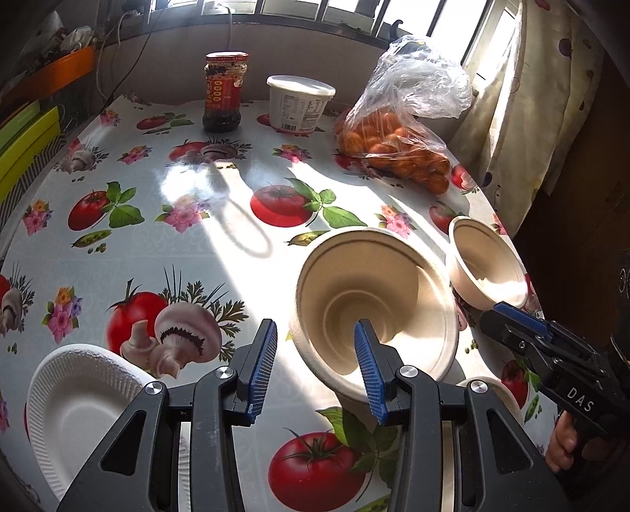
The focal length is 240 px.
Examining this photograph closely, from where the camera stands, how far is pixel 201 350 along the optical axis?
0.155 metres

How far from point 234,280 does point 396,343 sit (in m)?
0.145

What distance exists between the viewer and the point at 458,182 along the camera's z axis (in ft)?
1.309

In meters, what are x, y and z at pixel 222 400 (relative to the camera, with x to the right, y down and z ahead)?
(-0.031, 0.046, 0.068)

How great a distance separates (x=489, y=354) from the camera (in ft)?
0.678

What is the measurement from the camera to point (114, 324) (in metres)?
0.143

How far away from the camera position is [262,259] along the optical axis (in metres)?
0.213

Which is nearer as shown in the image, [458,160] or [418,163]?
[418,163]

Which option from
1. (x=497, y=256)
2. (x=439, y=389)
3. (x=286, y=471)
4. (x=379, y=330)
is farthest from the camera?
(x=497, y=256)

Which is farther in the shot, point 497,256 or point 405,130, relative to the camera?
point 405,130

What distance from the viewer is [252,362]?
8.6 cm

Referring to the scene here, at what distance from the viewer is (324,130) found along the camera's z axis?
41.4 cm

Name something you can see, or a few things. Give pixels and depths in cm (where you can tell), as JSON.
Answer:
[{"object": "red-labelled glass jar", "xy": [225, 95]}, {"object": "tilted beige moulded-pulp bowl", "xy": [374, 299], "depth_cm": 20.7}, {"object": "white plastic tub", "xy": [299, 104], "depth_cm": 32.6}]

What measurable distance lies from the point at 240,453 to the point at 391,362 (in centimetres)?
12.4

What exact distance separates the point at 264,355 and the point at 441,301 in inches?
5.81

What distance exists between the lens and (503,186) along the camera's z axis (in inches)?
16.80

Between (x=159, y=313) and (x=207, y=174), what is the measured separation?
0.600 ft

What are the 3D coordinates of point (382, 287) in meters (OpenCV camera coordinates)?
(0.060, 0.020, 0.205)
